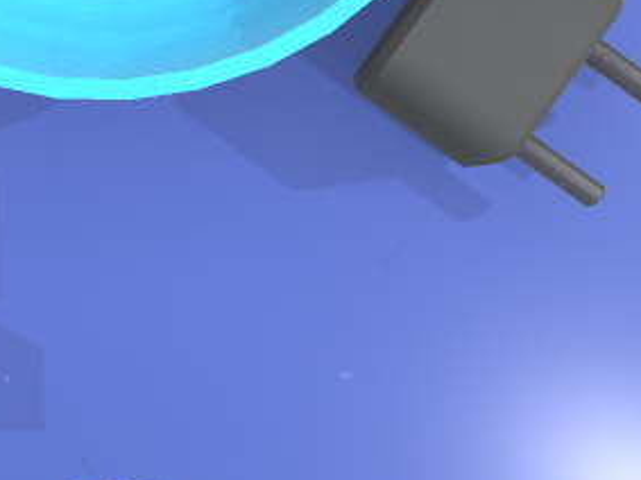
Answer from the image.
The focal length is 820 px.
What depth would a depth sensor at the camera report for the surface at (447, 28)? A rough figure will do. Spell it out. One hundred twenty-five millimetres.
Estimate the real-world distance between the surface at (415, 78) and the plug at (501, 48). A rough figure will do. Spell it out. Thirteen millimetres.
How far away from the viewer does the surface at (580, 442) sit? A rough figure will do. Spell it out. One hundred fifty-six millimetres.
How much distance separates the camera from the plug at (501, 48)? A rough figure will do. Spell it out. One hundred twenty-seven millimetres.
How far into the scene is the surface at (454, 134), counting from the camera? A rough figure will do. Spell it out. One hundred thirty-one millimetres.
